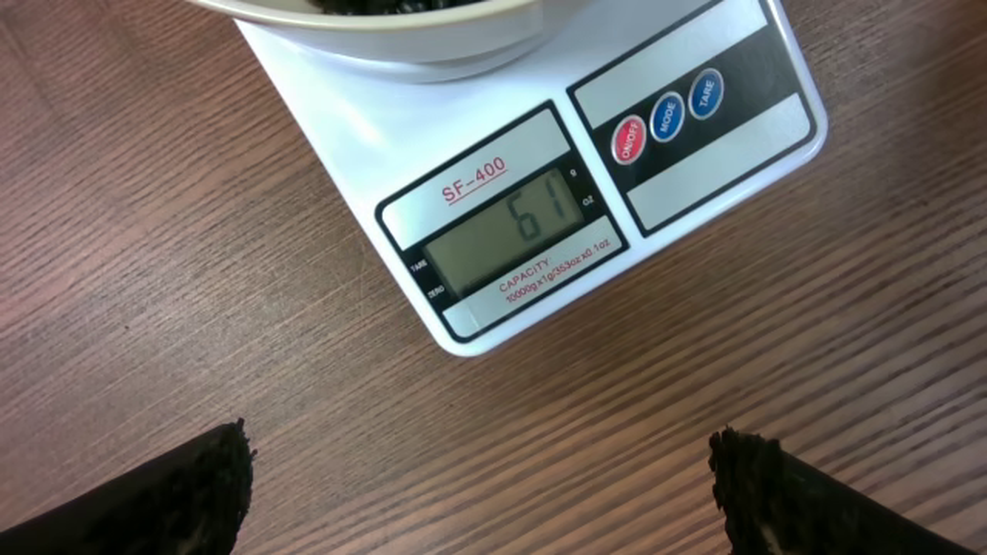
How much should the hand move in the plane at right angles to the fingers to point right at the scale at (x=526, y=174)? Report lengths in cm. Digits only. Positive means right and down.
=> [+1.1, -3.1]
Is the display at (x=529, y=218) further left than the gripper is? Yes or no?
=> no
